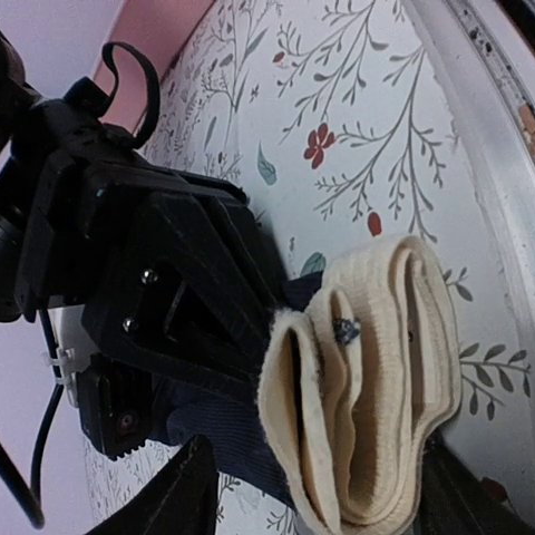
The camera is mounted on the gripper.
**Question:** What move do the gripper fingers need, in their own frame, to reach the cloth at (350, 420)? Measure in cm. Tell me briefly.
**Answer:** The move is 0.9 centimeters right, 1.3 centimeters up and 0.1 centimeters forward.

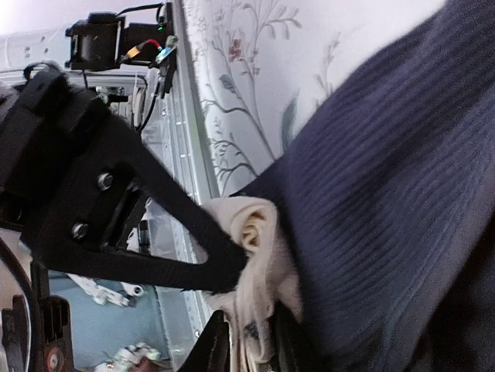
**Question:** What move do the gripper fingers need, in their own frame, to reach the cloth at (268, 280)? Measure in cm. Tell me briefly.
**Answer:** The move is 0.6 centimeters right, 2.0 centimeters up and 0.2 centimeters forward.

